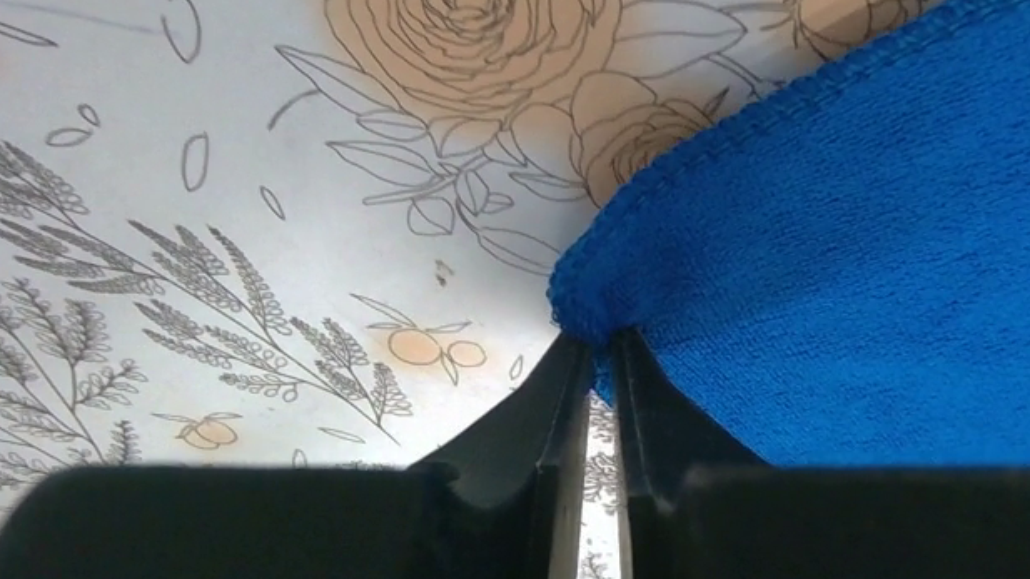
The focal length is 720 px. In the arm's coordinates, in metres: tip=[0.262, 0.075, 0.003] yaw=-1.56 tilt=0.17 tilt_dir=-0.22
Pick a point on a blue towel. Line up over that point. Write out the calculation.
Blue towel: at (965, 262)
Going straight down, the gripper lands at: (600, 337)
Error right in the image ≈ 0.069 m
Error up in the image ≈ 0.021 m
Image right, in the arm's axes = (cos(yaw), sin(yaw)) = (cos(-1.56), sin(-1.56)) = (0.011, -1.000)
Image up, in the arm's axes = (-sin(yaw), cos(yaw)) = (1.000, 0.011)
Move = error right * image right + error up * image up = 0.069 * (0.011, -1.000) + 0.021 * (1.000, 0.011) = (0.022, -0.069) m
New position = tip + move = (0.262, 0.075) + (0.022, -0.069) = (0.284, 0.006) m
Distance to move = sqrt(0.022^2 + (-0.069)^2) = 0.072 m
Already lined up (within 0.02 m)? 0.072 >= 0.02, so no
